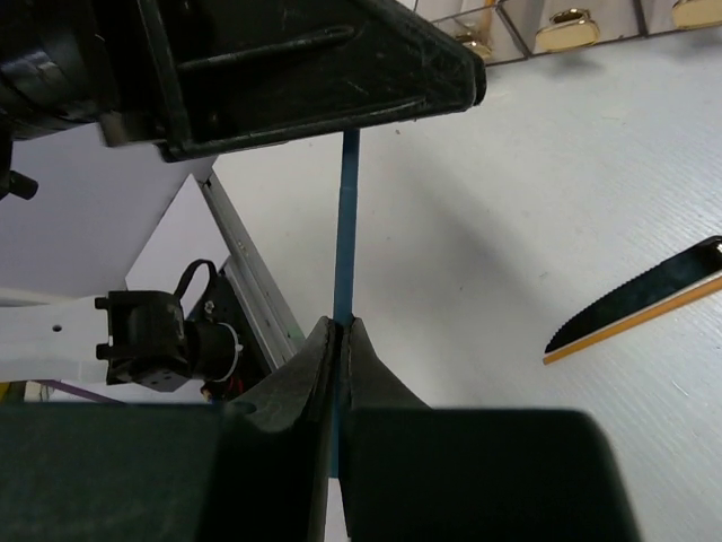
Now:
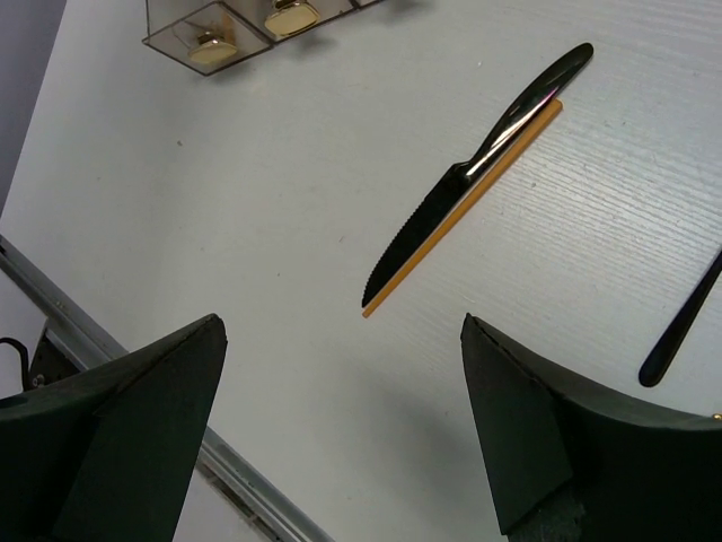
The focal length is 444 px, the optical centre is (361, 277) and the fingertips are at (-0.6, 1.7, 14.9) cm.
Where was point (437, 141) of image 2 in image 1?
[697, 203]
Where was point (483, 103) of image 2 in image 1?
out of view
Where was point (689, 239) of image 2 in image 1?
out of view
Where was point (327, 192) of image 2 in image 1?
[542, 222]
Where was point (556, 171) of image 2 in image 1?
out of view
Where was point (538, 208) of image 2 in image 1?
out of view
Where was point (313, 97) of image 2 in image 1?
[556, 120]
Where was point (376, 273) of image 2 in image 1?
[572, 323]
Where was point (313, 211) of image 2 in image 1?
[519, 237]
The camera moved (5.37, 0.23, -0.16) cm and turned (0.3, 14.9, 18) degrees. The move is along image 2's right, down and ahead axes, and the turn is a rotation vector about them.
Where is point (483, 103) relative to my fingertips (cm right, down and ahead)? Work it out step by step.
Same point in image 1: out of view, so can't triangulate
Estimated depth ≈ 29.0 cm
Right of the camera ≈ 8.1 cm
Down from the camera ≈ -11.5 cm
Offset = (right, down, depth) − fingertips = (8.1, -11.5, 29.0) − (-0.6, 1.7, 14.9) = (8.7, -13.2, 14.1) cm
If I closed now, would that point be between the fingertips? no
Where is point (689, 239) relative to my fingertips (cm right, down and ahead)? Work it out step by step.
Same point in image 1: out of view, so can't triangulate
Estimated depth ≈ 23.9 cm
Right of the camera ≈ 18.0 cm
Down from the camera ≈ -2.1 cm
Offset = (right, down, depth) − fingertips = (18.0, -2.1, 23.9) − (-0.6, 1.7, 14.9) = (18.6, -3.8, 9.0) cm
If I closed now, would that point be between the fingertips? no
